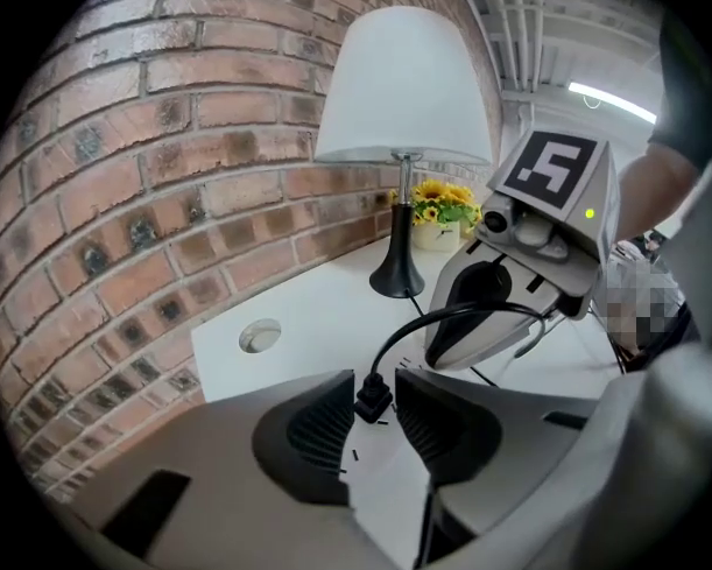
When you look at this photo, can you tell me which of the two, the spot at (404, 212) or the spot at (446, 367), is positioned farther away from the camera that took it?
spot at (404, 212)

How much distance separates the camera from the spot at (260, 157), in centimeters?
20.2

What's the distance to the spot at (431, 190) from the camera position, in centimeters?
34.1

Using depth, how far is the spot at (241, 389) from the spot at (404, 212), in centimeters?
28.3

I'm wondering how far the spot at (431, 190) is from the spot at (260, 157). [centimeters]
33.6

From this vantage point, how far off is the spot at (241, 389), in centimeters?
14.8

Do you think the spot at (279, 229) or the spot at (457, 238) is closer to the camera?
spot at (279, 229)

